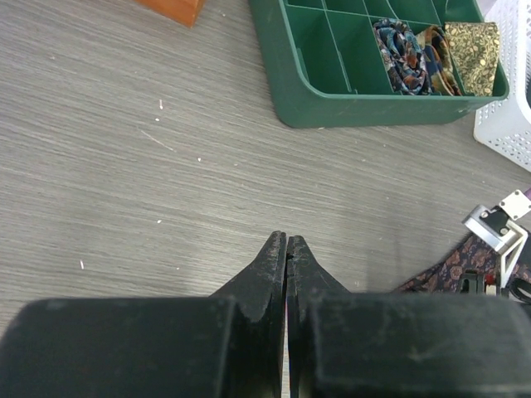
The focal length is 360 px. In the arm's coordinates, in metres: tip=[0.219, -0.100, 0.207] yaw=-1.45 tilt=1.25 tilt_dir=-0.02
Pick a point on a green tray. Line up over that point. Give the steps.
Green tray: pixel (326, 75)
Going straight down, the gripper lands at: (199, 290)
Error right in the picture ≈ 0.109 m
Error up in the picture ≈ 0.231 m
Picture right, in the arm's axes = (cos(yaw), sin(yaw)) = (cos(-1.45), sin(-1.45)) = (0.121, -0.993)
Picture up, in the arm's axes = (-sin(yaw), cos(yaw)) = (0.993, 0.121)
Move = error right × picture right + error up × picture up = 0.109 × (0.121, -0.993) + 0.231 × (0.993, 0.121) = (0.243, -0.080) m
Goal = tip + move = (0.219, -0.100) + (0.243, -0.080) = (0.462, -0.180) m
Distance to move = √(0.243² + (-0.080)²) = 0.256 m
Lined up to begin with (within 0.02 m)? 0.256 ≥ 0.02, so no
